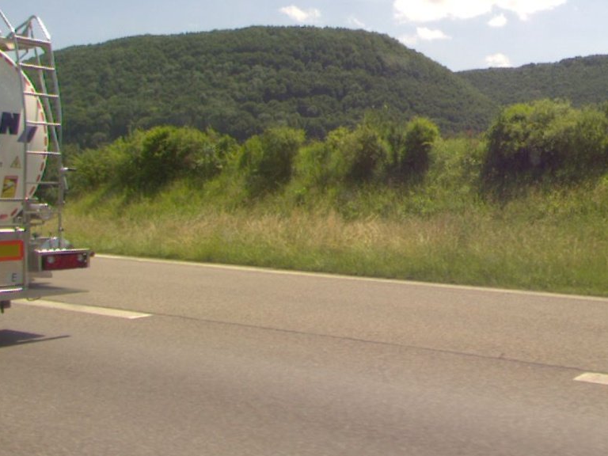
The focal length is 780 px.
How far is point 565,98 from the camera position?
3108 cm

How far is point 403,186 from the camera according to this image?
113 ft

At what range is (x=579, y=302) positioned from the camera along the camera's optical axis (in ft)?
35.4

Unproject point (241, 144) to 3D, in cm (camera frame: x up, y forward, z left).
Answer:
(459, 4551, 340)

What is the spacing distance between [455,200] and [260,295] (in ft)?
66.7

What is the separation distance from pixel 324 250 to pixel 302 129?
85.7ft

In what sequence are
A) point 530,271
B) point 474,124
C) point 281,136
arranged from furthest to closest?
point 281,136
point 474,124
point 530,271

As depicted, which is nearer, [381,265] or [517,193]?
[381,265]

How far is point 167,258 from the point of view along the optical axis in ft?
64.7

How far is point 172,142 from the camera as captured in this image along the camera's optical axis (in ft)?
153

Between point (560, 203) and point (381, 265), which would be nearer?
point (381, 265)

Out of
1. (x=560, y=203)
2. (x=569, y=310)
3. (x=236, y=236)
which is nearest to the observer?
(x=569, y=310)

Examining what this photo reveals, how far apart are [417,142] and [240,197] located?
979cm

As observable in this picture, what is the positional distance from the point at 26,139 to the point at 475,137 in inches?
1185

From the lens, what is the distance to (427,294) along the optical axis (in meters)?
12.0

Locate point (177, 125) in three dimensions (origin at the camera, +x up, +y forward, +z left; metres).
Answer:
(6.04, 49.46, 7.37)

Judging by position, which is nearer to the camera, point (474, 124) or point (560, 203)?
point (560, 203)

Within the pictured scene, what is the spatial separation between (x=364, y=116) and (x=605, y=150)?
1191cm

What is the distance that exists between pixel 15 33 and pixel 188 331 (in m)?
3.72

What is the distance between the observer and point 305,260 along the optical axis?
1665 cm

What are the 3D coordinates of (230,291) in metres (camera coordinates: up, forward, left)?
(-0.94, 12.63, 1.07)

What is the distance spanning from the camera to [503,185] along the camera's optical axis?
30.7 metres

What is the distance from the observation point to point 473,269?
44.8 ft
